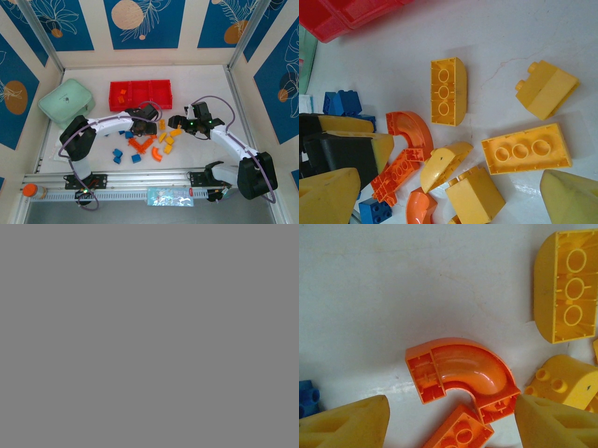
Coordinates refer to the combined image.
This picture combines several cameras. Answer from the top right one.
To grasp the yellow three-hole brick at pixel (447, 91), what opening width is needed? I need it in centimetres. About 3.6 centimetres across.
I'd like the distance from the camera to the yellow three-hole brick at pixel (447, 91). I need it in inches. It's 7.2 inches away.
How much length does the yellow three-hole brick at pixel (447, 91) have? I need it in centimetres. Best guess, 6.3 centimetres.
